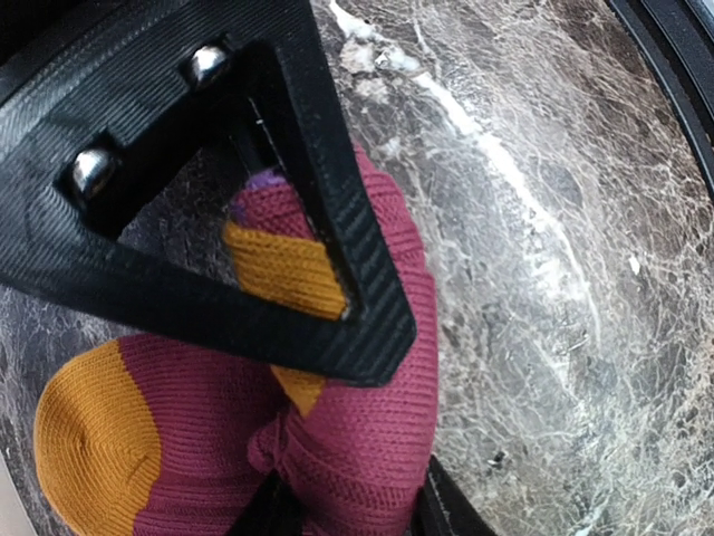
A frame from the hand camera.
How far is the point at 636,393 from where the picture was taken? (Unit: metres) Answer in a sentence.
The point at 636,393 sits 0.085 metres from the camera.

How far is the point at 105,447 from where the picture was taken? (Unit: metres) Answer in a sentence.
The point at 105,447 sits 0.094 metres from the camera.

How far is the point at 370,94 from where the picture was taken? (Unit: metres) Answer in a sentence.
The point at 370,94 sits 0.106 metres from the camera.

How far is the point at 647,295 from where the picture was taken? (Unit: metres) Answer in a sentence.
The point at 647,295 sits 0.087 metres from the camera.

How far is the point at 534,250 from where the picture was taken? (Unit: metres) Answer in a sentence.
The point at 534,250 sits 0.094 metres from the camera.

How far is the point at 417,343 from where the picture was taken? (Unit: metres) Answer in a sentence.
The point at 417,343 sits 0.076 metres from the camera.

